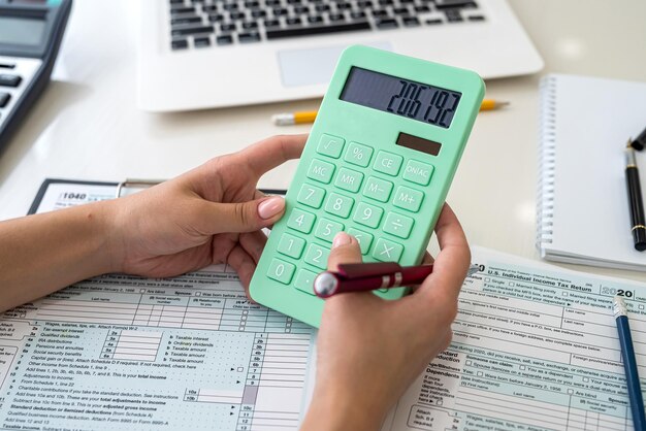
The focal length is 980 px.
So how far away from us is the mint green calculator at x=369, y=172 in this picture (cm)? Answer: Roughly 57.8 centimeters.
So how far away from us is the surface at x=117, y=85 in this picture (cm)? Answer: Roughly 75.4 centimeters.
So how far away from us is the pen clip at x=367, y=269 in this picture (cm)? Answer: Roughly 50.4 centimeters.
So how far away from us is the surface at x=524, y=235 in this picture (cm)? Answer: Roughly 63.3 centimeters.
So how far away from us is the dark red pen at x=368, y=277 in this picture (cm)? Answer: Roughly 50.3 centimeters.
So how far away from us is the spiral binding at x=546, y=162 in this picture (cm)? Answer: Roughly 66.1 centimeters.
